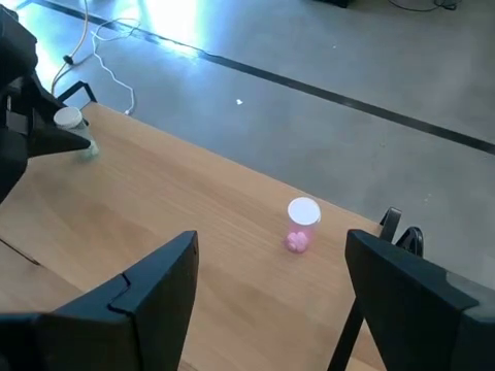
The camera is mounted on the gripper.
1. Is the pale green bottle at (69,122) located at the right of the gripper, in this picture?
no
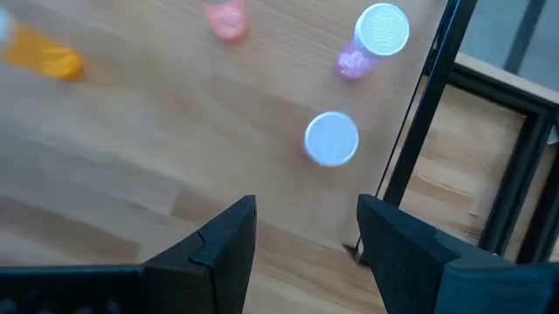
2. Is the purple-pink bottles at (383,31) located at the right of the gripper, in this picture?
yes
